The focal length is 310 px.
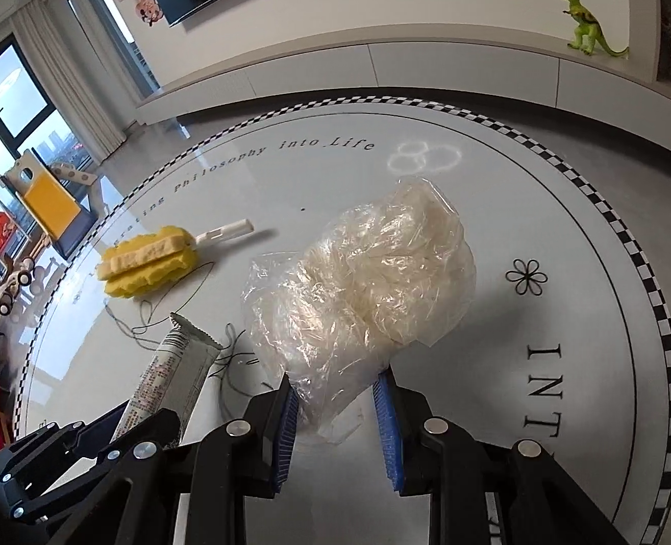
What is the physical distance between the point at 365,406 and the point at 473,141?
0.28 metres

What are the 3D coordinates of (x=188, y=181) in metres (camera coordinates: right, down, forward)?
(-0.216, -0.136, 0.413)

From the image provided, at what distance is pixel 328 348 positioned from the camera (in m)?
0.10

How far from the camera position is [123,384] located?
22.9 cm

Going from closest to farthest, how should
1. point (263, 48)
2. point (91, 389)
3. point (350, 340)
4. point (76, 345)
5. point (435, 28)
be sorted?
point (350, 340) → point (91, 389) → point (76, 345) → point (435, 28) → point (263, 48)

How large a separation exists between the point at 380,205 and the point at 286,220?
0.19 metres

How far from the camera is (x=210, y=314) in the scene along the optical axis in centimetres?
24.7

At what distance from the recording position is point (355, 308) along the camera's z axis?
0.314 ft

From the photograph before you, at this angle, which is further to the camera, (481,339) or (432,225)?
(481,339)

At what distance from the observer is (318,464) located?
0.16m

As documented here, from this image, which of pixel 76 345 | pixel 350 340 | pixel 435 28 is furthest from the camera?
pixel 435 28

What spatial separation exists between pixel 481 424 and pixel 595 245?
6.64 inches

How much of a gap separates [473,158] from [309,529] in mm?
332

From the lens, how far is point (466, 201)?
244mm

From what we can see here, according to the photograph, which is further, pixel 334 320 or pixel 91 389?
pixel 91 389

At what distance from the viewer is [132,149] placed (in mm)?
2229

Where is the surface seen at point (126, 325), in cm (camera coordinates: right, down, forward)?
(-21.8, 5.2, 27.1)

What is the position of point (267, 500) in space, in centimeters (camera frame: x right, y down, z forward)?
(-4.2, 13.5, 14.8)

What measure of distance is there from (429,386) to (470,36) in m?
1.09

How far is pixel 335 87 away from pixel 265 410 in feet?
4.25

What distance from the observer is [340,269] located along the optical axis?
0.328ft

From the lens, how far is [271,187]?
33.0 centimetres

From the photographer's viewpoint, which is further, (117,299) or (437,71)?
(437,71)
